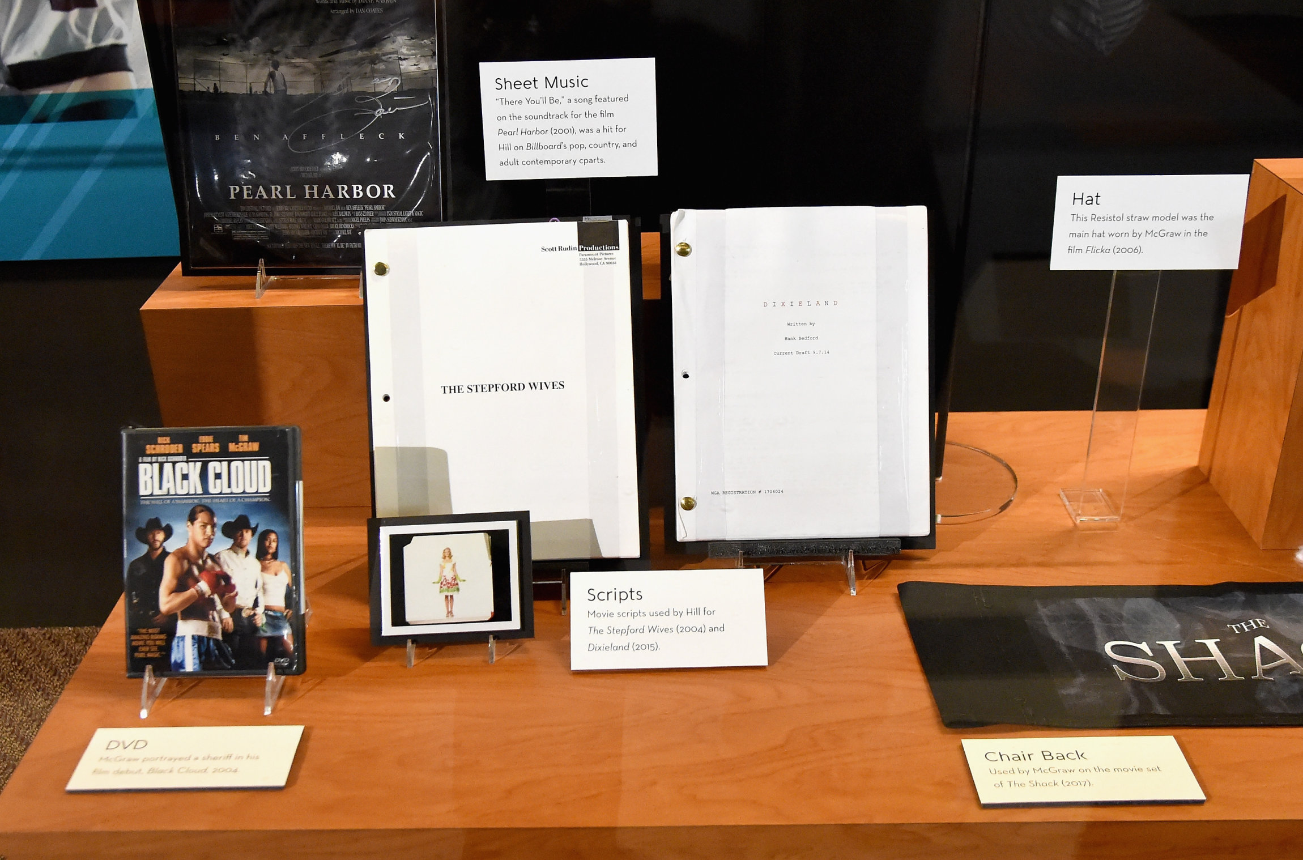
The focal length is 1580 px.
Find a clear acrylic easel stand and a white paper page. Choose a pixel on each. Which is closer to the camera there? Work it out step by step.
Clear acrylic easel stand: at (1117, 401), depth ≈ 141.3 cm
White paper page: at (505, 380), depth ≈ 128.4 cm
Compare the depths: 128.4 < 141.3
Answer: white paper page
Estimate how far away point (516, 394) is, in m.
1.285
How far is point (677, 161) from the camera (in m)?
1.359
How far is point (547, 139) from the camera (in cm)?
131.0
